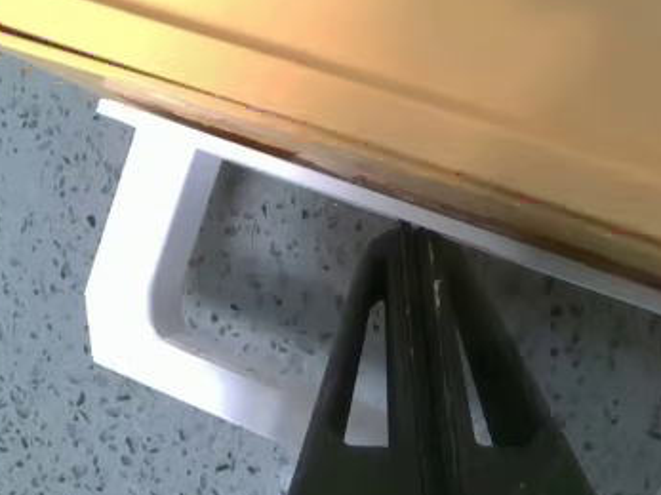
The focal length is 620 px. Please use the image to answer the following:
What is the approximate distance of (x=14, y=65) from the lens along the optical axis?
196 millimetres

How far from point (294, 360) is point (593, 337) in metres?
0.079

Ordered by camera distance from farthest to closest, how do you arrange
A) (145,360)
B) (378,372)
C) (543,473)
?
(378,372)
(145,360)
(543,473)

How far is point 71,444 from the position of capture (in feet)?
0.611

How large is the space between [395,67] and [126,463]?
0.145 metres

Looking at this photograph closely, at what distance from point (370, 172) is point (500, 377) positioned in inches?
1.50

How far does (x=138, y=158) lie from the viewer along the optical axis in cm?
13.6

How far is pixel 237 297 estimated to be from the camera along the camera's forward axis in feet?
0.577

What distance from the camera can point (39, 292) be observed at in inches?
7.51

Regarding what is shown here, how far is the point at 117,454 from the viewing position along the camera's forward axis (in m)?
0.182

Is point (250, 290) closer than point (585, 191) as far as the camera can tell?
No

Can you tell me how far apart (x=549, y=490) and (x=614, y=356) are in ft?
0.304

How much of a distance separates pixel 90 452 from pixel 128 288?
76mm

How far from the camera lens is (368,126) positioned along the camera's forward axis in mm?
89

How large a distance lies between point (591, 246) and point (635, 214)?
1.2 centimetres

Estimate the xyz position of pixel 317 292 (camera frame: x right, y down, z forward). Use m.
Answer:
(-0.003, 0.012, 0.171)

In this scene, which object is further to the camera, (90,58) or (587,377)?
(587,377)

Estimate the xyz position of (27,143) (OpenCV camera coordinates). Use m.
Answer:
(-0.092, -0.031, 0.194)

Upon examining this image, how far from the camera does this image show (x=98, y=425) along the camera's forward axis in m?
0.184

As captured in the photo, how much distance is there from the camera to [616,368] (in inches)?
5.97

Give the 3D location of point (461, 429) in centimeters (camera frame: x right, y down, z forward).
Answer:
(1.7, 2.4, 7.9)

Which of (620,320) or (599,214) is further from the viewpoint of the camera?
(620,320)

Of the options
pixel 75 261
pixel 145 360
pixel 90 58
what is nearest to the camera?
pixel 90 58
